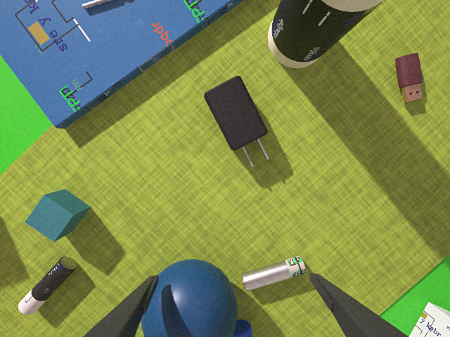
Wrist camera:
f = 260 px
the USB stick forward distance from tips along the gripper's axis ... 5 cm.
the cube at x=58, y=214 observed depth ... 18 cm.
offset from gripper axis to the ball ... 3 cm left and 1 cm down.
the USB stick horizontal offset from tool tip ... 14 cm right.
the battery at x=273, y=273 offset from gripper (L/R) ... 3 cm right.
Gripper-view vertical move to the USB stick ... Up.
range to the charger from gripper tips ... 11 cm.
